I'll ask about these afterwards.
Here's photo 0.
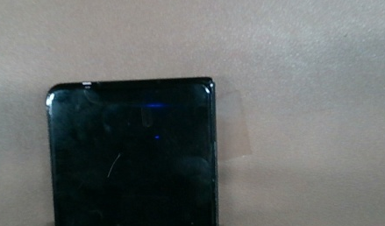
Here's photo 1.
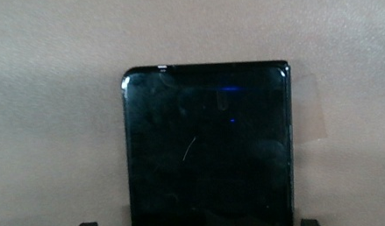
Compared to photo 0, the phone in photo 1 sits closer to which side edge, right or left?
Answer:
Right.
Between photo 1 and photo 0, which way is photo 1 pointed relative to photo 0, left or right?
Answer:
Left.
